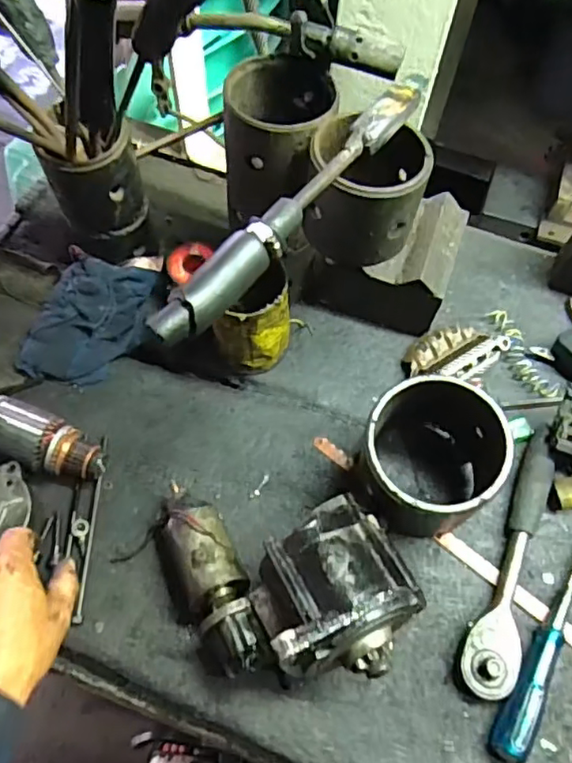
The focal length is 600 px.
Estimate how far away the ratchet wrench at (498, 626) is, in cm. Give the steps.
Edges: (537, 429), (489, 701)
Actual size parallel to the image plane: about 23.6 cm
Size in the image = sqrt((537 - 489)^2 + (701 - 429)^2) = 276 px
Distance from the camera = focal length * actual size / size in the image = 600 * 23.6 / 276 = 51.3 cm
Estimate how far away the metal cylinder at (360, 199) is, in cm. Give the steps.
Edges: (355, 114), (355, 267)
Actual size parallel to the image plane: about 11.9 cm
Size in the image = 267 - 114 = 153 px
Distance from the camera = focal length * actual size / size in the image = 600 * 11.9 / 153 = 46.7 cm
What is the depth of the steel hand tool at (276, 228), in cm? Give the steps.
Edges: (161, 340), (418, 90)
Actual size parallel to the image plane: about 23.7 cm
Size in the image = sqrt((418 - 161)^2 + (340 - 90)^2) = 359 px
Distance from the camera = focal length * actual size / size in the image = 600 * 23.7 / 359 = 39.6 cm
